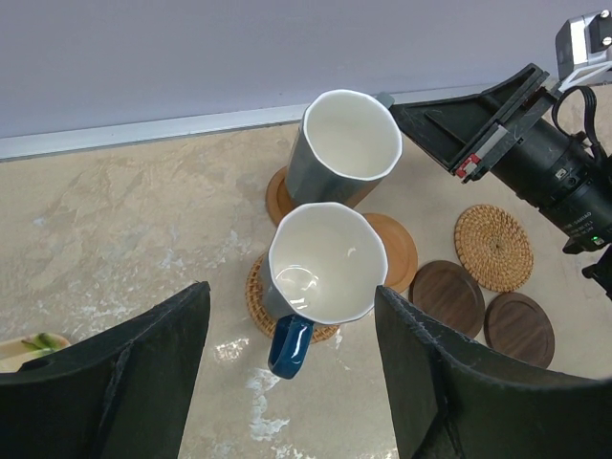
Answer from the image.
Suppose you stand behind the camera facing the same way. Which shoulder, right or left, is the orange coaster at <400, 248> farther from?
left

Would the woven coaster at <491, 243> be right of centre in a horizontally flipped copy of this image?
no

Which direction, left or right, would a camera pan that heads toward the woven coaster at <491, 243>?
right

